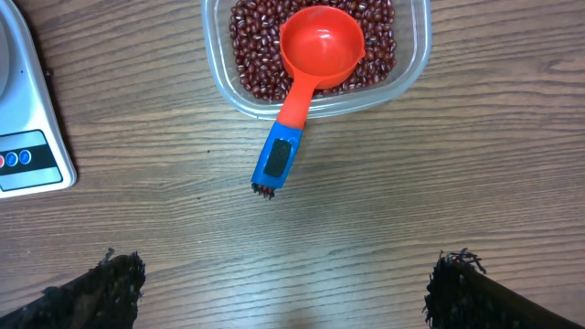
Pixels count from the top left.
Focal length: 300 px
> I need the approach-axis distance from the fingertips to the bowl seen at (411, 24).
~16.6 cm.
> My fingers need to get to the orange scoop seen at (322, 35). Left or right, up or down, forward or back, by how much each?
Right by 2.5 cm; up by 6.6 cm; forward by 19.6 cm.
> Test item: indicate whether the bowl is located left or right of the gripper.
Right.
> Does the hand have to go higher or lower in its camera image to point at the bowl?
Up.
